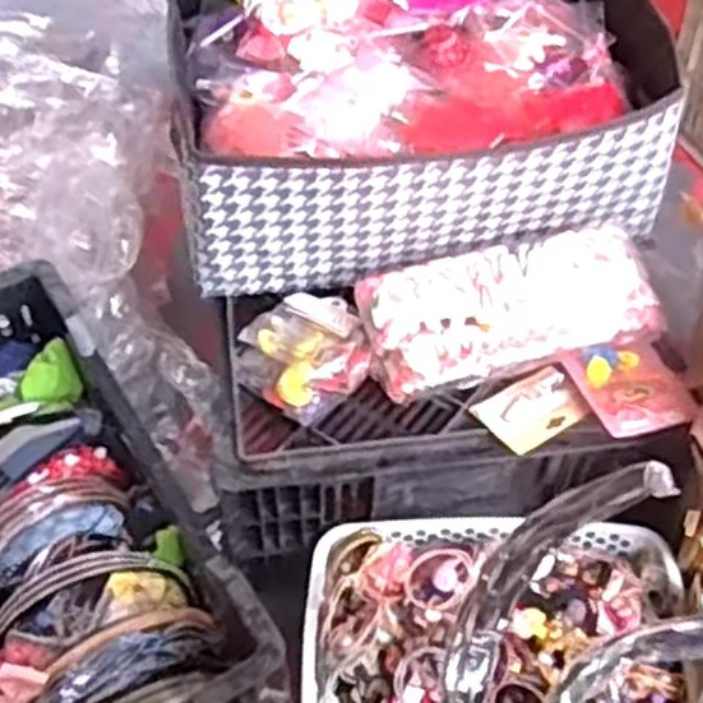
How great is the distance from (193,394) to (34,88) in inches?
16.64

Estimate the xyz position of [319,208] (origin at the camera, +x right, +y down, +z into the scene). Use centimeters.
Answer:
(-2.4, -10.9, 77.2)

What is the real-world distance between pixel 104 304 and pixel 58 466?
0.978ft

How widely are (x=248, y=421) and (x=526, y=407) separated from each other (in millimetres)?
222

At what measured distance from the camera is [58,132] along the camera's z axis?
3.746ft

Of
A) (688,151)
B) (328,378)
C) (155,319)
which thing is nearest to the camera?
(328,378)

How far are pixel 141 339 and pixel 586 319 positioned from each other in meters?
0.48

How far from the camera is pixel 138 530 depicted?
2.551ft

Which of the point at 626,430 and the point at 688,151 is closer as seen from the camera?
the point at 626,430

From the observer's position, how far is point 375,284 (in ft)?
2.61

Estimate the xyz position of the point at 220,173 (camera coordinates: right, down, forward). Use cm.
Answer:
(-9.5, -13.0, 74.0)

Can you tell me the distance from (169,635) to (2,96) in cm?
71.0

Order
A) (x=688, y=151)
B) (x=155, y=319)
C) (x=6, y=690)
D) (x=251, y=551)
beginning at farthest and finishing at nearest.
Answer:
(x=688, y=151), (x=155, y=319), (x=251, y=551), (x=6, y=690)

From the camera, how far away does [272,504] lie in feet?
2.67

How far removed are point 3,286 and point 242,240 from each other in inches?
7.81

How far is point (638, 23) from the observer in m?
0.86

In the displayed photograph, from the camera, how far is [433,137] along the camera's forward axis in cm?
78.3

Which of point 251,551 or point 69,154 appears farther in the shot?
point 69,154

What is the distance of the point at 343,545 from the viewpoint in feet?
2.75

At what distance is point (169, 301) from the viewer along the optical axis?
3.696 feet

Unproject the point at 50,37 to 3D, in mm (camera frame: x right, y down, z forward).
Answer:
(-413, -433, 1402)

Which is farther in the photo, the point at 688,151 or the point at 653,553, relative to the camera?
the point at 688,151

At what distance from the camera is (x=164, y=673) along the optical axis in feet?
2.24
